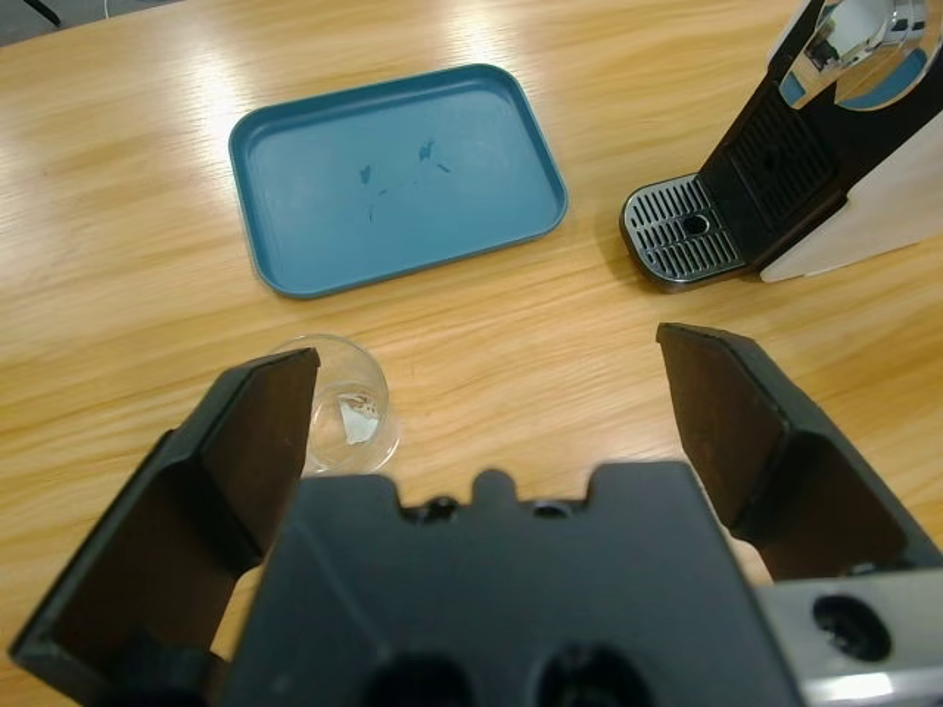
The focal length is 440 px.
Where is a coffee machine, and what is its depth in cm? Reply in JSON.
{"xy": [871, 161], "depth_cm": 21.6}
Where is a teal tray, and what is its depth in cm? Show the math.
Pixel: (397, 173)
Edge pixels: (243, 213), (544, 140)
Apparent size = sqrt((544 - 243)^2 + (213 - 140)^2) = 310 px
Physical size: about 24.1 cm
Depth = focal length * physical size / apparent size = 440 * 24.1 / 310 = 34.2 cm
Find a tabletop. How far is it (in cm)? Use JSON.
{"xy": [118, 251], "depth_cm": 31.8}
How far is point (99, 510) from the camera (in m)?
0.271
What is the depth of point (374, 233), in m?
0.332
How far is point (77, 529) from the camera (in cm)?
26.7
